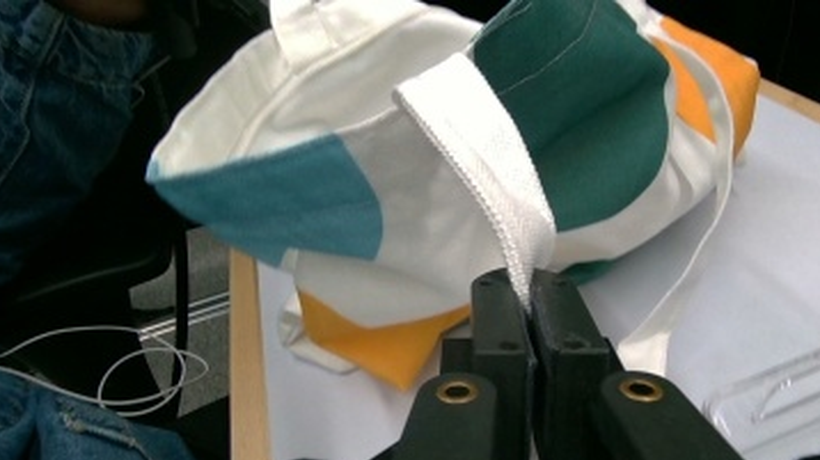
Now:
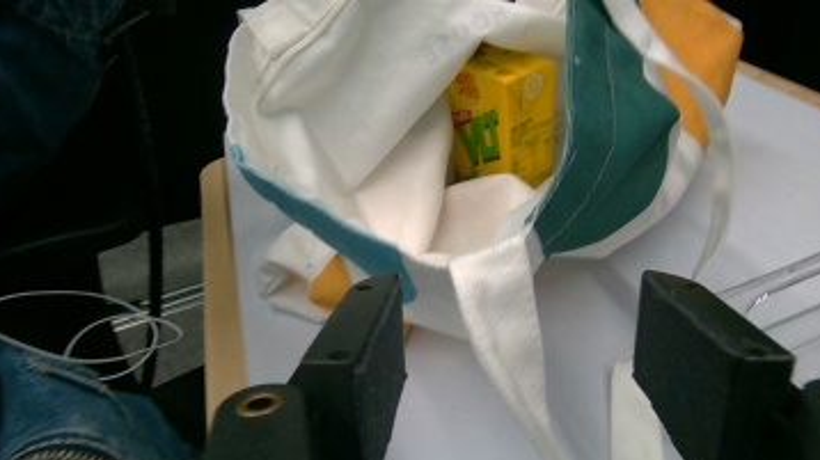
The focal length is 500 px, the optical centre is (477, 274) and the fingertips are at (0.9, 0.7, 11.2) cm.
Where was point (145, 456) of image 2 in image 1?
out of view
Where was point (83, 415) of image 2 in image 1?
out of view
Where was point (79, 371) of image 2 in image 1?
[110, 425]
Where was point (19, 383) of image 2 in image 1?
[56, 441]
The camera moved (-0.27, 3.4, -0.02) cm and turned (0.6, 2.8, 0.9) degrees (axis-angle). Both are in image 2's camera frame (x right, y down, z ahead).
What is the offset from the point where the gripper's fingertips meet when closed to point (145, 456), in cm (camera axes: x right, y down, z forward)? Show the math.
In image 1: out of view, so can't triangulate
Estimated depth ~ 22.9 cm
Right of the camera ~ -15.4 cm
Down from the camera ~ 8.5 cm
Offset = (right, down, depth) - fingertips = (-15.4, 8.5, 22.9) - (0.9, 0.7, 11.2) = (-16.3, 7.8, 11.7) cm
Between the fingers? no
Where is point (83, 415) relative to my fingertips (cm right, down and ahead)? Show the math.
In image 1: out of view, so can't triangulate
Estimated depth ~ 20.8 cm
Right of the camera ~ -16.6 cm
Down from the camera ~ 6.0 cm
Offset = (right, down, depth) - fingertips = (-16.6, 6.0, 20.8) - (0.9, 0.7, 11.2) = (-17.5, 5.3, 9.6) cm
Between the fingers? no
